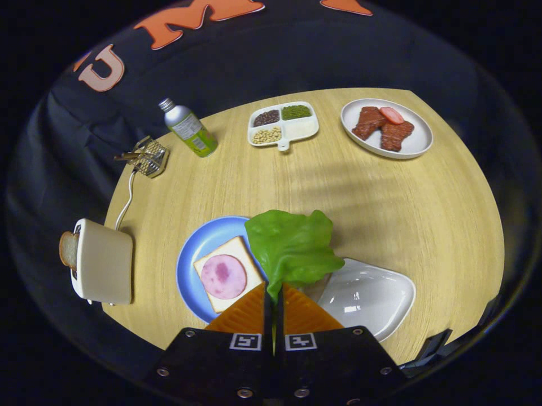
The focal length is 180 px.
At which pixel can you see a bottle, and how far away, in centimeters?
(189, 128), 33.5 centimeters

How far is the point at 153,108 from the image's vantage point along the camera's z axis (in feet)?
1.905

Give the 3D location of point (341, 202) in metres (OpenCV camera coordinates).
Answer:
(0.110, -0.002, 0.275)

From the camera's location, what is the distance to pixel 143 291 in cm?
30.9

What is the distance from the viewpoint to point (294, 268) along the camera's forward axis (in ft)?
0.448

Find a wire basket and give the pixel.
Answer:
(148, 157)

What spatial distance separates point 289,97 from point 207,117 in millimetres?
280

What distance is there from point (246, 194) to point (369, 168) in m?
0.227

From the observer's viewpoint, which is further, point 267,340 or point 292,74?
point 292,74

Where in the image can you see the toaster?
[103,262]

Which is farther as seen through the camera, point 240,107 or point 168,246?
point 240,107

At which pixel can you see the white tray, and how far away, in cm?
[371,296], 18.6 cm

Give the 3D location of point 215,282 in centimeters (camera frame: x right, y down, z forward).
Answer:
(-8.4, 13.5, 24.5)

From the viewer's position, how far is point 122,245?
0.336 metres

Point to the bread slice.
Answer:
[252,272]

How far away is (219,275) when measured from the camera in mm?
248

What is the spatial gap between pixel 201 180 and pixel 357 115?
389 mm

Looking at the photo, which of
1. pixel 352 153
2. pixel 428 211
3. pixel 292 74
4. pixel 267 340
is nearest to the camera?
pixel 267 340

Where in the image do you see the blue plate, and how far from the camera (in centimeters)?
(193,254), 29.0 centimeters

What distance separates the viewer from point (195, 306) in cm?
23.9

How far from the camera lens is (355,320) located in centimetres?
17.7

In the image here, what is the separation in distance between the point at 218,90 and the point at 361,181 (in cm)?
57.0

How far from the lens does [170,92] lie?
0.492 m
